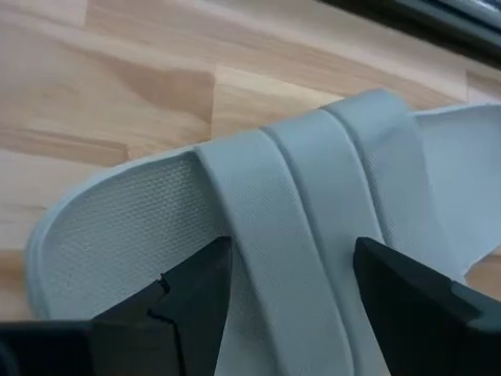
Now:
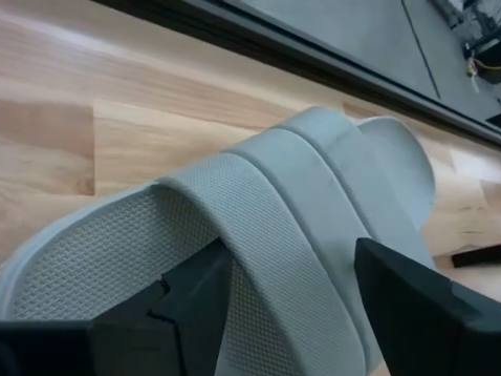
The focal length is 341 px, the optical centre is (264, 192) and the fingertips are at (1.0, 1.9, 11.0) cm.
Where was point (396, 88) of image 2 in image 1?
out of view
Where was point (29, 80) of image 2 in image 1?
[167, 49]
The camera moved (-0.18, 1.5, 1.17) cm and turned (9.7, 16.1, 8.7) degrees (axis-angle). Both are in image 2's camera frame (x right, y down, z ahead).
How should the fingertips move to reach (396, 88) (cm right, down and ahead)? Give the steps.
Match in image 1: out of view, so can't triangulate
Depth by eye ≈ 30.8 cm
Right of the camera ≈ 12.1 cm
Down from the camera ≈ -9.4 cm
Offset = (right, down, depth) - fingertips = (12.1, -9.4, 30.8) - (1.0, 1.9, 11.0) = (11.1, -11.3, 19.8) cm
Between the fingers? no
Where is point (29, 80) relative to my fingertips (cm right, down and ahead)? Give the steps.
Match in image 1: (167, 49)
Lens distortion: small
Without the rotation = (167, 49) rotated by (-9.7, -16.1, -8.7) degrees = (41, 123)
Disparity in y = 123 - 80 = 43 px
Pixels from centre = 123 - 192 = -69 px
Depth = (focal length · move down - pixels from centre · move ahead) / disparity = (341 · 1.5 - (-69) · 1.17) / 43 = (511.5 - (-80.73)) / 43 = 592.23 / 43 = 13.8 cm
Right of the camera = (x - centre x) · depth / focal length = (29 - 264) · 13.8 / 341 = -9.5 cm
Down from the camera = (y - centre y) · depth / focal length = (80 - 192) · 13.8 / 341 = -4.5 cm
Offset = (right, down, depth) - fingertips = (-9.5, -4.5, 13.8) - (1.0, 1.9, 11.0) = (-10.5, -6.4, 2.8) cm
Between the fingers? no
